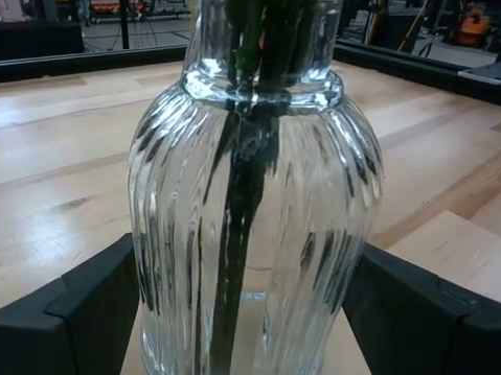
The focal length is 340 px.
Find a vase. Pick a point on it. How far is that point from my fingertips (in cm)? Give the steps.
Where the fingertips would meet: pixel (239, 249), depth ≈ 11.0 cm
Vase: pixel (254, 160), depth ≈ 6.8 cm
Forward = object depth − fingertip depth = 6.8 − 11.0 = -4.2 cm
Right of the fingertips ≈ -0.1 cm
Down from the fingertips ≈ -2.5 cm
Straight-line distance = √(forward² + right² + down²) = √((-4.2)² + (-0.1)² + (-2.5)²) = 4.9 cm
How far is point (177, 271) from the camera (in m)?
0.081
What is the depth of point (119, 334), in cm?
8.6
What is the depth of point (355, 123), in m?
0.075
